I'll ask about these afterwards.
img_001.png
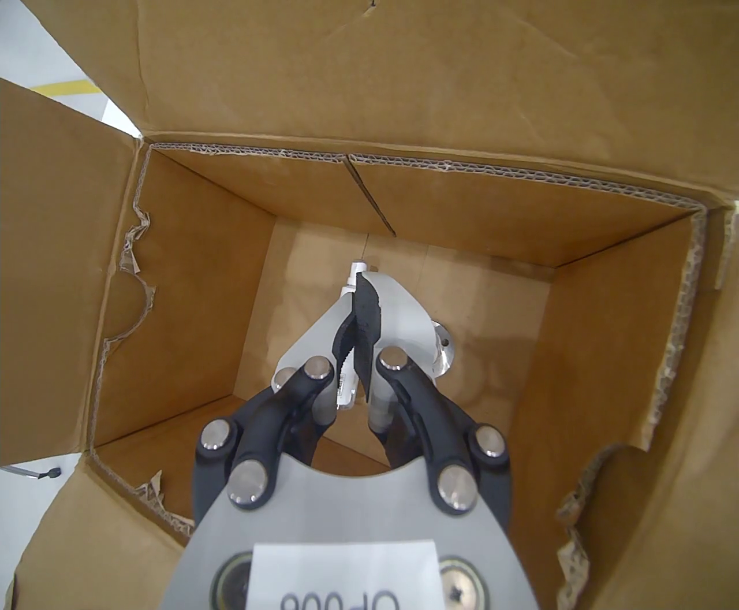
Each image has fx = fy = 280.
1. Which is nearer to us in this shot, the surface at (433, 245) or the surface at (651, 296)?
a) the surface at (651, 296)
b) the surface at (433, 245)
a) the surface at (651, 296)
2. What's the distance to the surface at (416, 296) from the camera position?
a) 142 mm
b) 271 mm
b) 271 mm
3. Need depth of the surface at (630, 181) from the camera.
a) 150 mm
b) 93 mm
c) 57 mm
b) 93 mm
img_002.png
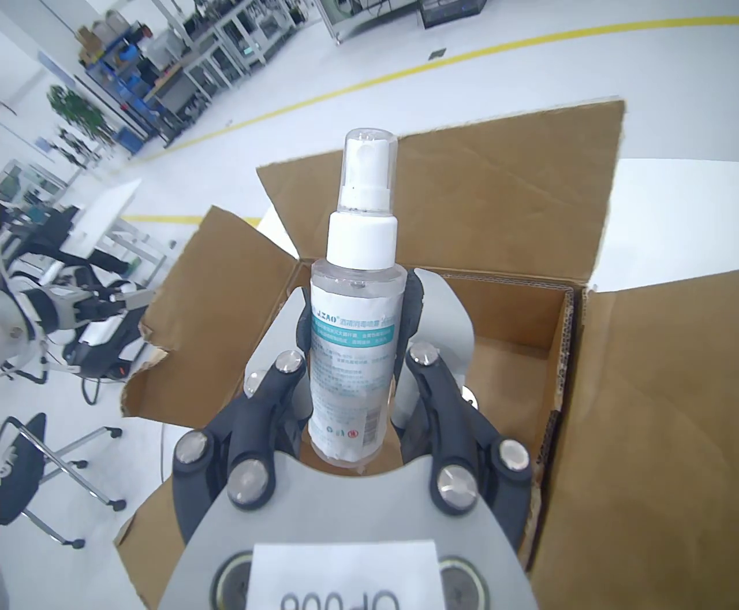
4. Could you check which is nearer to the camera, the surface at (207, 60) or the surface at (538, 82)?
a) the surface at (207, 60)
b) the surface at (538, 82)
b) the surface at (538, 82)
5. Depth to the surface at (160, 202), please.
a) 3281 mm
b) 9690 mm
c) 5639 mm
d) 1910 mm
a) 3281 mm
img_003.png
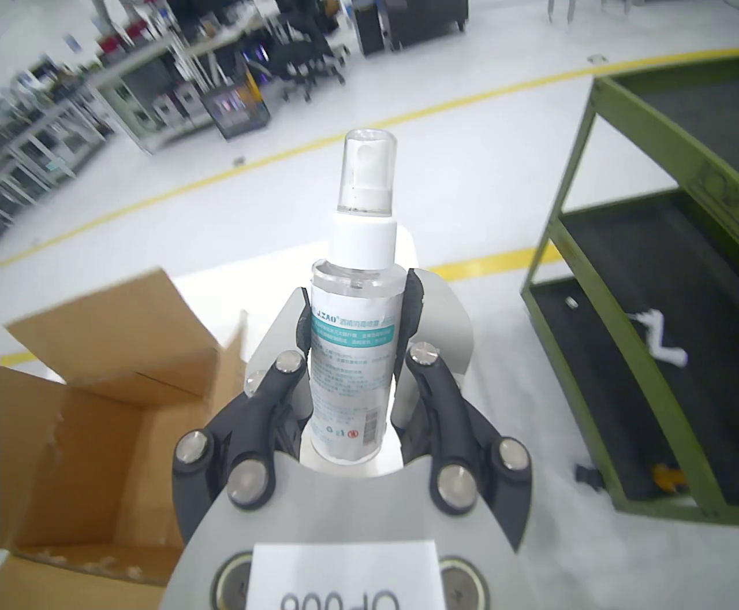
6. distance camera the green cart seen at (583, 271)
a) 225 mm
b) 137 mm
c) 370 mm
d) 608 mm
d) 608 mm
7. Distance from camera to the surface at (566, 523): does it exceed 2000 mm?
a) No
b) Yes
a) No
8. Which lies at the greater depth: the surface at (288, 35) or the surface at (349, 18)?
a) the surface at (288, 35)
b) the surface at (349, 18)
b) the surface at (349, 18)
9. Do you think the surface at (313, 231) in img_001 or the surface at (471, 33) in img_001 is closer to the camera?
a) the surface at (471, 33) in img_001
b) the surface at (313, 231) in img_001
a) the surface at (471, 33) in img_001
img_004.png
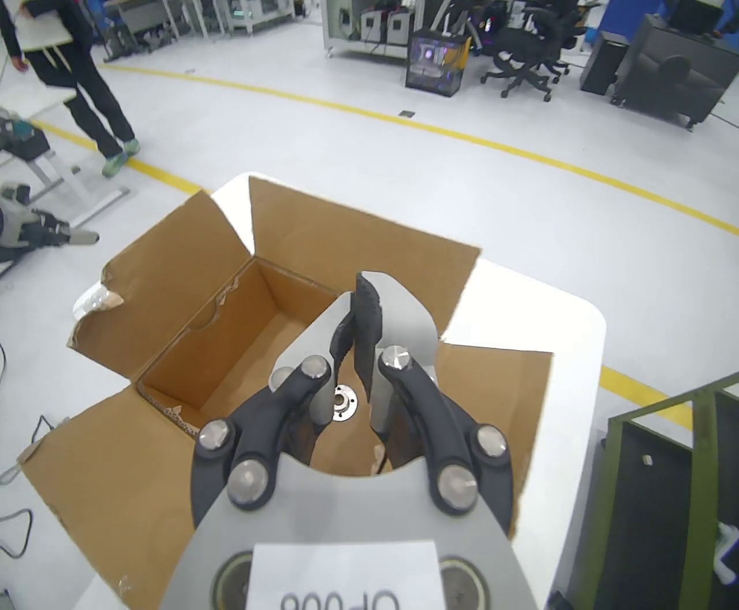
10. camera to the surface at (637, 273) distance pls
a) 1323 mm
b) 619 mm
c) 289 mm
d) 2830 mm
a) 1323 mm
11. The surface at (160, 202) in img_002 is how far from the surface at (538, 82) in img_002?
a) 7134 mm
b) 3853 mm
b) 3853 mm
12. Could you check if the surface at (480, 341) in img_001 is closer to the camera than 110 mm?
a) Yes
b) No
b) No
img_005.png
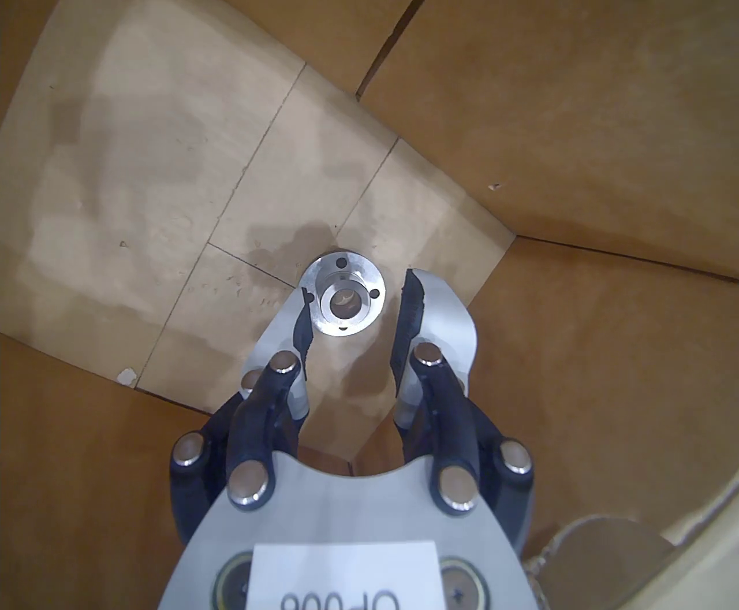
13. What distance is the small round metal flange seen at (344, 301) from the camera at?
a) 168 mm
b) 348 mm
a) 168 mm
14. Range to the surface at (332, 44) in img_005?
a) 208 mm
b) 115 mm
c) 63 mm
b) 115 mm
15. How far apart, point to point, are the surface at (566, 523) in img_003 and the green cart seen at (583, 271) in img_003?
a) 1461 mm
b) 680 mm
b) 680 mm
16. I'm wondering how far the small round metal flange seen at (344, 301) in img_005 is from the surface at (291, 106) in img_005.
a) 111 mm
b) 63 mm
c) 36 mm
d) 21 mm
a) 111 mm
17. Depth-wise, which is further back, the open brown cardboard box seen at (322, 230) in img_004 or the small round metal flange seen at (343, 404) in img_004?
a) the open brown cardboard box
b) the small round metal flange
b) the small round metal flange
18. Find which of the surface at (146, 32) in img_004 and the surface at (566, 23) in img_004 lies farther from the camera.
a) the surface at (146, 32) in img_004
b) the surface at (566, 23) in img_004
a) the surface at (146, 32) in img_004
